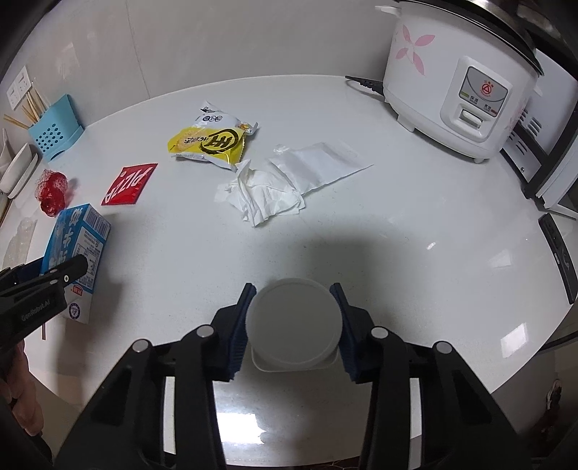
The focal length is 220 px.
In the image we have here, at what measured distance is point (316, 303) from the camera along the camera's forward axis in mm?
78

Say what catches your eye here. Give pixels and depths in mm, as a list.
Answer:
- white cup (293,325): 74 mm
- countertop (397,235): 176 mm
- white table (415,224): 182 mm

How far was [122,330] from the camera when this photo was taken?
127mm

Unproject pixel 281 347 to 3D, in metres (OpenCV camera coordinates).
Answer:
(-0.005, 0.038, 0.070)

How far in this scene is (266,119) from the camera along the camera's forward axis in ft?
0.863

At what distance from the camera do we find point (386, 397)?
44 millimetres

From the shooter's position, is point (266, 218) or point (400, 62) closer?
point (266, 218)

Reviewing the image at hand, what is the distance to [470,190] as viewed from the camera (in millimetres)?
212

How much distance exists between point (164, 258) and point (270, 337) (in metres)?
0.134

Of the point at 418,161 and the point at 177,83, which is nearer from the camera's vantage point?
the point at 418,161

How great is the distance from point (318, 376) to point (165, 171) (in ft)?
0.810

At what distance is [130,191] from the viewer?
0.196 meters

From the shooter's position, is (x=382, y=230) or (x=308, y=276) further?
(x=382, y=230)

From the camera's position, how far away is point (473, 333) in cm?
12.8

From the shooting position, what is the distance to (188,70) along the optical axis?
31.3cm

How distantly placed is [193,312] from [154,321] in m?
0.035

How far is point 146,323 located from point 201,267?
0.214 ft

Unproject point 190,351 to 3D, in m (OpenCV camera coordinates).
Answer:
(-0.035, 0.038, 0.060)
